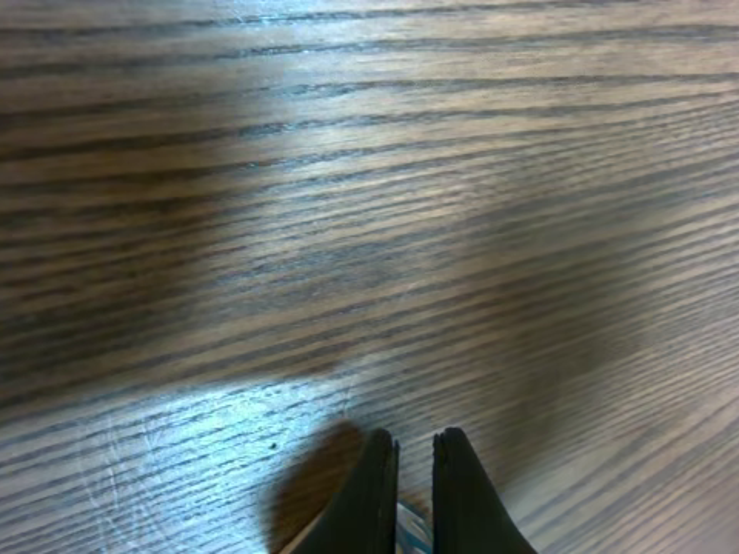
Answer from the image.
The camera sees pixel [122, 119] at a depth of 0.080 m.
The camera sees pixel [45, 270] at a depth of 0.084 m.
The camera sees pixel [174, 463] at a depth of 0.104 m.
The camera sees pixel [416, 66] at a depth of 0.093 m.
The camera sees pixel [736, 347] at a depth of 0.166 m.
